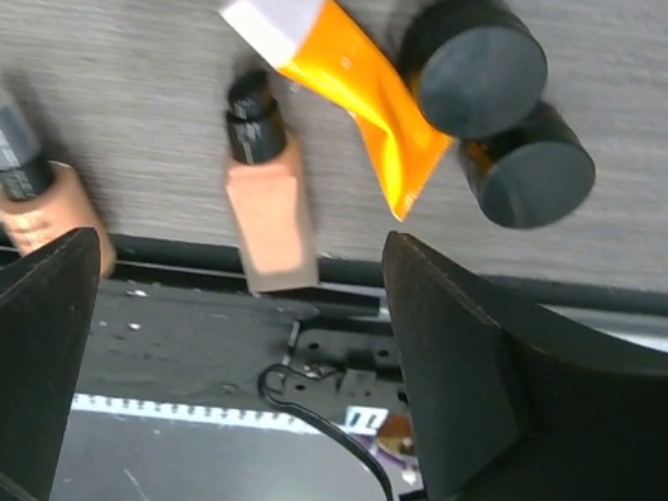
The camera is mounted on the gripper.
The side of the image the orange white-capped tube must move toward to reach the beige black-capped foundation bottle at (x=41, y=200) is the left.
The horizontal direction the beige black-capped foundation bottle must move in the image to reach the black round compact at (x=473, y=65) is right.
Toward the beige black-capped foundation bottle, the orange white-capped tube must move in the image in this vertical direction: down.
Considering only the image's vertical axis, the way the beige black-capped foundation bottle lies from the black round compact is down.
